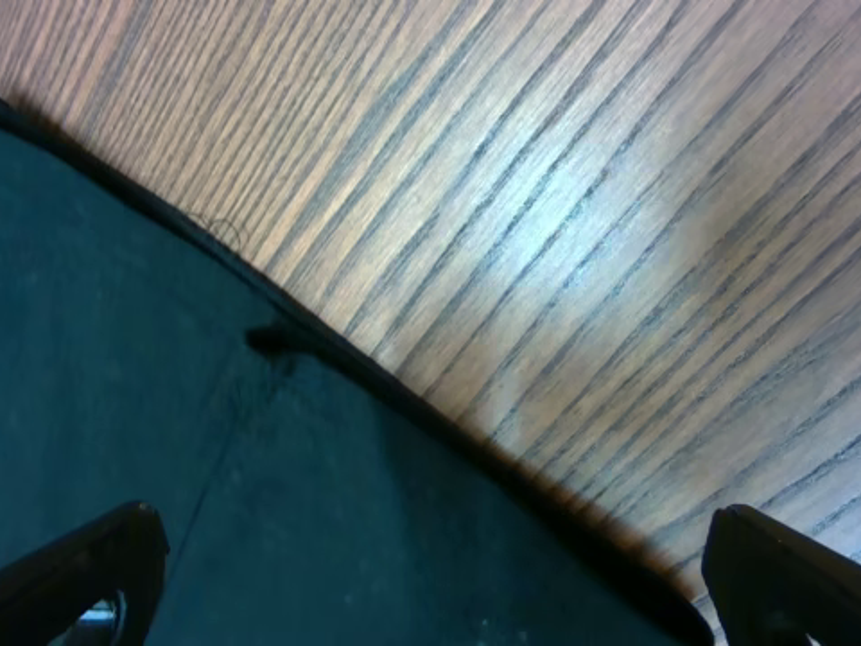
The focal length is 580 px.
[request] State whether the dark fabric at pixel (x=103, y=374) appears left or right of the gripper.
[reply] Left
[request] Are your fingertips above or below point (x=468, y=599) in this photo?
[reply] Above
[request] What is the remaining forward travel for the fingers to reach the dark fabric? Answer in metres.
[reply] 0.103 meters
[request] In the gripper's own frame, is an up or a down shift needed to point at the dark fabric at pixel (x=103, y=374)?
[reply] Down
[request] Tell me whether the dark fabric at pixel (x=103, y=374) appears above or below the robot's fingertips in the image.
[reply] Above
